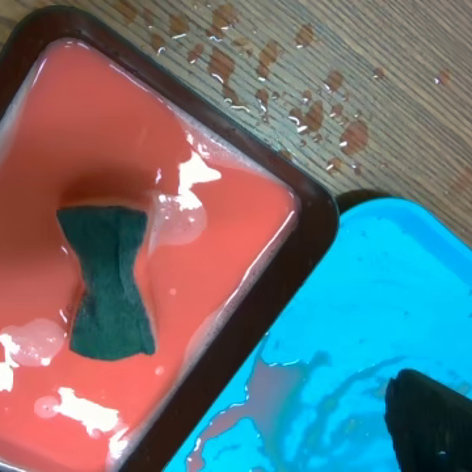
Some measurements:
Prompt: The sponge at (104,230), left or right of the fingertips, and how much? I need it in cm.
Response: 4 centimeters to the left

Prompt: Along the gripper's pointing direction, would the sponge lie beyond a 20 centimeters advance? Return a boolean.
Response: false

